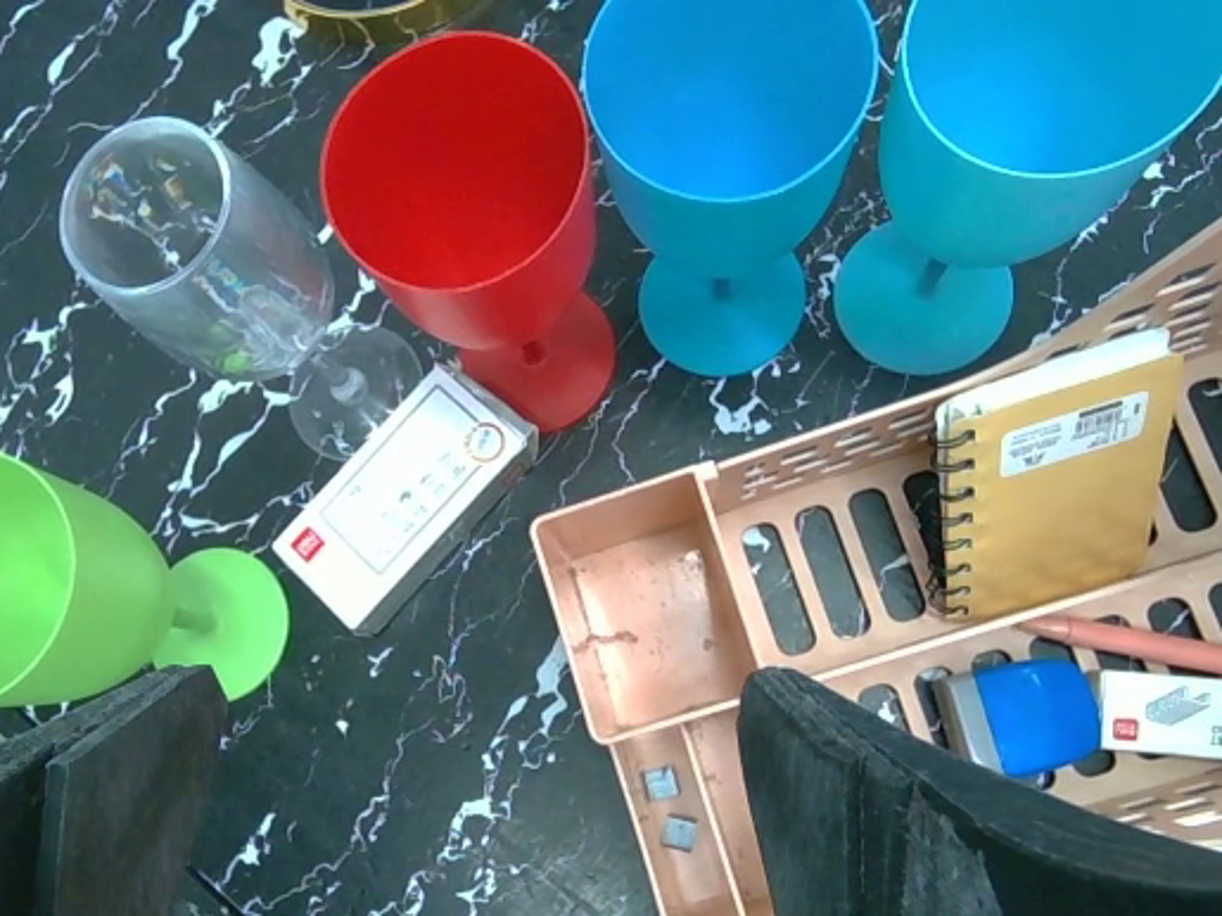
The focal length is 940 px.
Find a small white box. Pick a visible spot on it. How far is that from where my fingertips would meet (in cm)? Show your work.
Where the fingertips would meet: pixel (470, 683), depth ≈ 14.9 cm
Small white box: pixel (454, 449), depth ≈ 40.3 cm
Forward = object depth - fingertip depth = 40.3 - 14.9 = 25.4 cm
Right of the fingertips ≈ -2.1 cm
Down from the fingertips ≈ -7.2 cm
Distance = √(forward² + right² + down²) = √(25.4² + (-2.1)² + (-7.2)²) = 26.5 cm
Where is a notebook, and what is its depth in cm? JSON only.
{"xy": [1049, 452], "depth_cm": 32.6}
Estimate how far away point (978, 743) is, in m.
0.355
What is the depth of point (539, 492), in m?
0.430
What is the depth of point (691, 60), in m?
0.314
